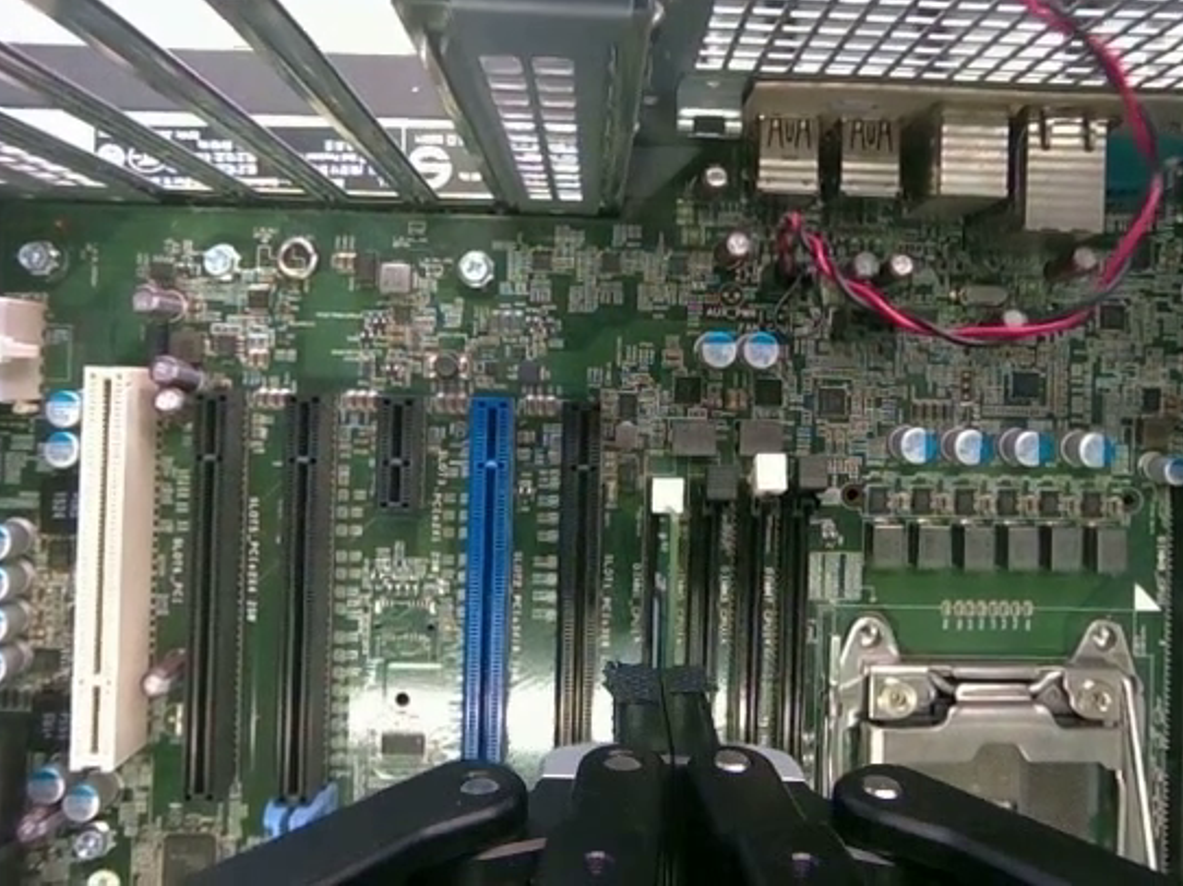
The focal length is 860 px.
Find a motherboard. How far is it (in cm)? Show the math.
Pixel: (450, 465)
Edges: (36, 540), (1171, 515)
Apparent size = √((1171 - 36)² + (540 - 515)²) = 1135 px
Real size ≈ 26.7 cm
Distance = focal length · real size / apparent size = 860 · 26.7 / 1135 = 20.2 cm
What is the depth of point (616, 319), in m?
0.202
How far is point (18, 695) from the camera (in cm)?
19.5
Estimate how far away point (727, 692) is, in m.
0.199
